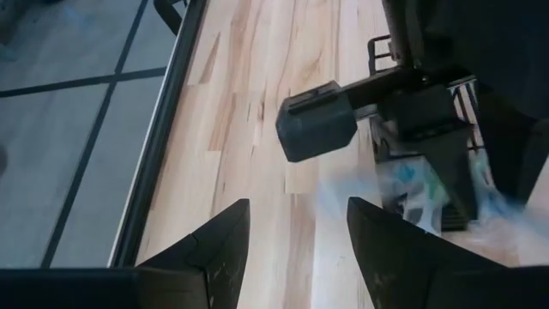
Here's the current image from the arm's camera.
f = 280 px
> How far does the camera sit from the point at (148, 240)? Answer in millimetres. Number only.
357
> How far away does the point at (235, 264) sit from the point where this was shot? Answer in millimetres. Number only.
81
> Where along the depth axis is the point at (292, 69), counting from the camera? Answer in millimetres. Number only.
390
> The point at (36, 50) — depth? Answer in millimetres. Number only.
2561
